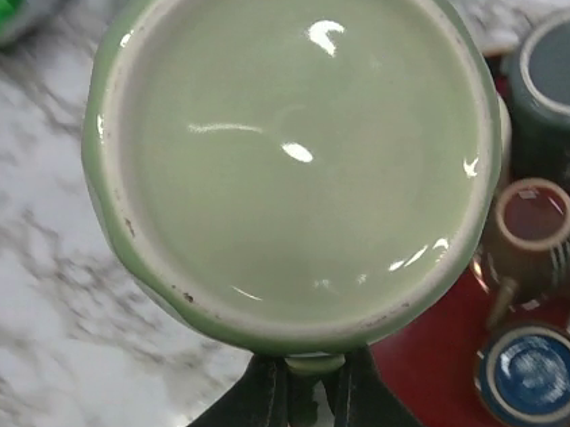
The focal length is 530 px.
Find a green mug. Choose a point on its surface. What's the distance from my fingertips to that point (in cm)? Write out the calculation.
Where the fingertips would meet: pixel (320, 347), depth ≈ 14.9 cm
Green mug: pixel (292, 146), depth ≈ 9.7 cm
Ahead = object depth − fingertip depth = 9.7 − 14.9 = -5.2 cm
Right of the fingertips ≈ -0.3 cm
Down from the fingertips ≈ -4.3 cm
Total distance = √(ahead² + right² + down²) = √((-5.2)² + (-0.3)² + (-4.3)²) = 6.8 cm
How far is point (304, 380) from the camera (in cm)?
11.5
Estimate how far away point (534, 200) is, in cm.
29.8
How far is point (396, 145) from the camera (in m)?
0.100
